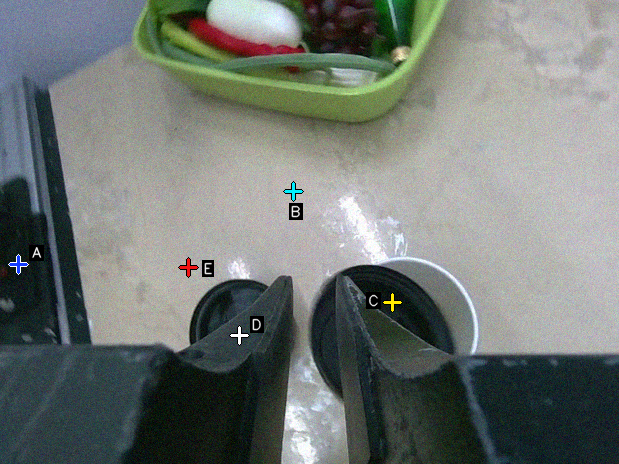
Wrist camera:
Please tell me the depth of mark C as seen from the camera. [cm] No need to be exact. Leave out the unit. 22
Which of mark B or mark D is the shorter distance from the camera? mark D
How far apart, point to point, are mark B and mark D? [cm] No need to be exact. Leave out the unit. 34
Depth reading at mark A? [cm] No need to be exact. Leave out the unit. 46
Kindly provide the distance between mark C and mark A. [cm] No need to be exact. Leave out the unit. 47
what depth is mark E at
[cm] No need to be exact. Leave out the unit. 42
